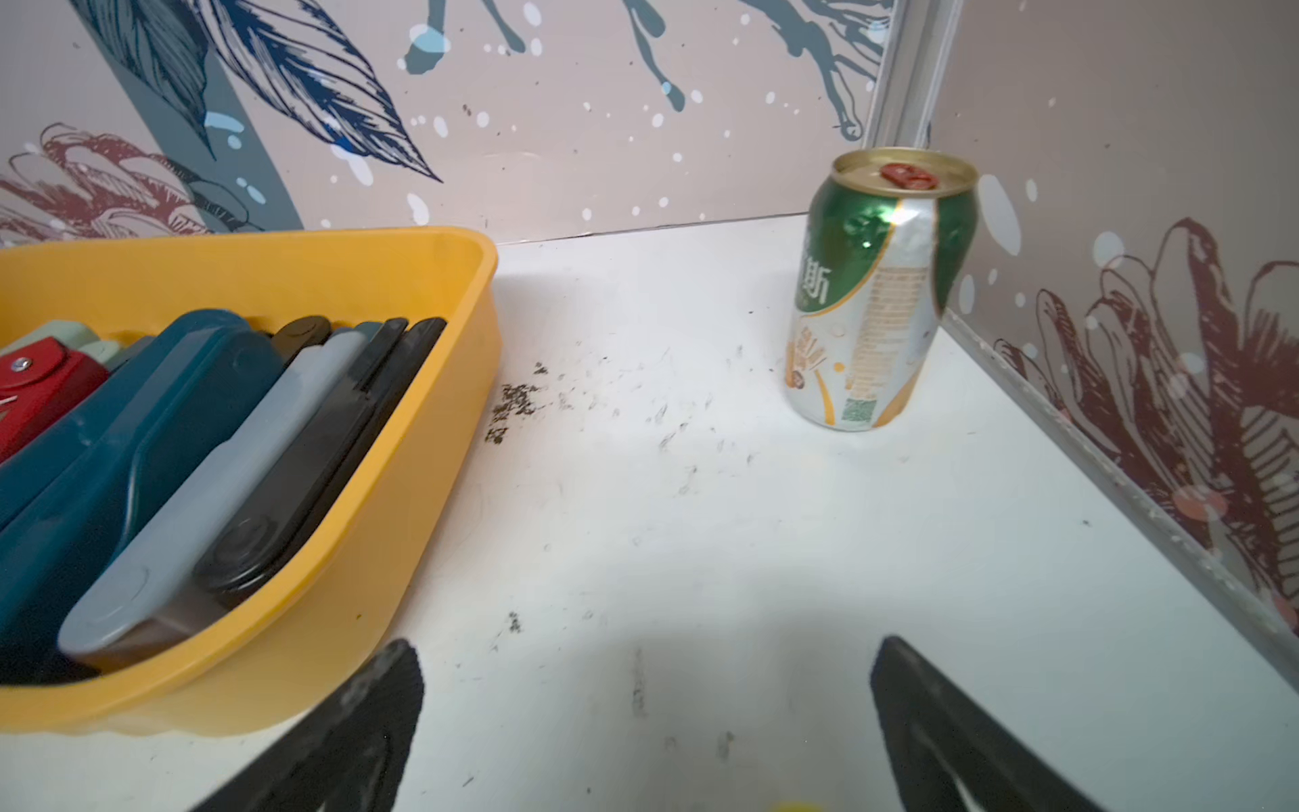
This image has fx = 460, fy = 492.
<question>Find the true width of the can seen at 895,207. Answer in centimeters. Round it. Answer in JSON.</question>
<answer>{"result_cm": 6}</answer>
